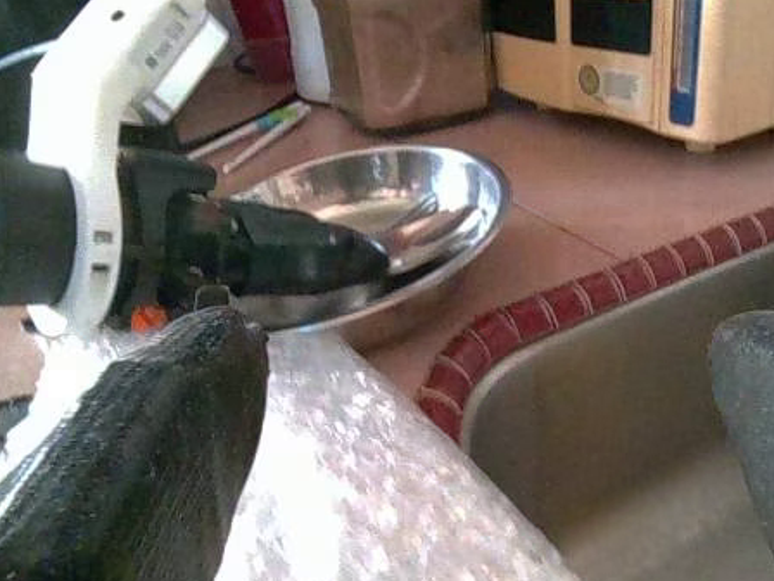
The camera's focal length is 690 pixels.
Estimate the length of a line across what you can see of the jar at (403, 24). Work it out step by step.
Actual span ≈ 12.6 cm
Endpoints: (322, 33), (481, 16)
Span in pixels = √((481 - 322)² + (33 - 16)²) = 160 px
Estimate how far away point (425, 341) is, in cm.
28.0
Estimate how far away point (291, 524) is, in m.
0.16
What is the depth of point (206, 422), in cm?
7.5
